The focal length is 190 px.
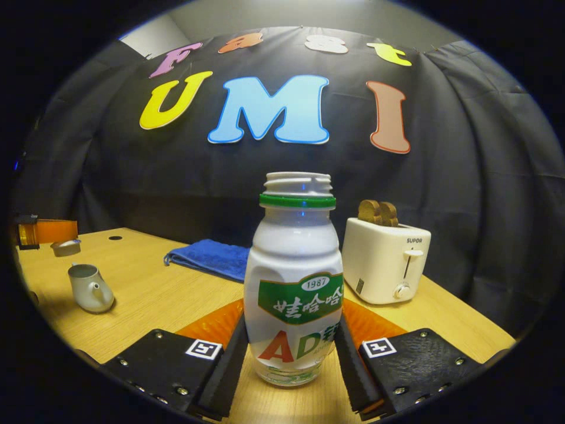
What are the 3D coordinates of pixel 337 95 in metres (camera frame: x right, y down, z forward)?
(0.156, -0.392, 0.436)

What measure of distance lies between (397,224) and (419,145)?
35.1 cm

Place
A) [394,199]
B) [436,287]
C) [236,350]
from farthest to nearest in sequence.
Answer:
[394,199] > [436,287] > [236,350]

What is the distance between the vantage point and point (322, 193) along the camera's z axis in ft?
0.28

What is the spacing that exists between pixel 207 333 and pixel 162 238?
619mm

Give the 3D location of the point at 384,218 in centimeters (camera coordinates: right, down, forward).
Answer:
(19.9, 1.3, 32.9)

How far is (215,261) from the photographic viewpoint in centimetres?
38.6

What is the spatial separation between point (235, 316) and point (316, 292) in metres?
0.06

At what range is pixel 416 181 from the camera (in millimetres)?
449

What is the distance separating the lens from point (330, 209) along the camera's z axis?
88 millimetres

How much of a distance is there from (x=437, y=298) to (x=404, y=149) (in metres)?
0.47

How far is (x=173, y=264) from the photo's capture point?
390 millimetres

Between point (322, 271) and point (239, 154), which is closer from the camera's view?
point (322, 271)

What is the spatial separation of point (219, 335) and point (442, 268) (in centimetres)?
62.1

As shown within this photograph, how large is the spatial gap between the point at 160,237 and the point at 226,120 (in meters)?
0.50

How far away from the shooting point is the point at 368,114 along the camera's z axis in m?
0.44

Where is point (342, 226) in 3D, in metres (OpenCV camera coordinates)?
(0.162, 0.044, 0.485)

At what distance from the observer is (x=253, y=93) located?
18.00 inches

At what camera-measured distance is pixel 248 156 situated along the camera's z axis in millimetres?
477

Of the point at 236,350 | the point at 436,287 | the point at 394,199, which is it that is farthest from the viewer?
the point at 394,199

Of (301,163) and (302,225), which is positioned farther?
(301,163)

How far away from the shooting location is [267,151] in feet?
1.54
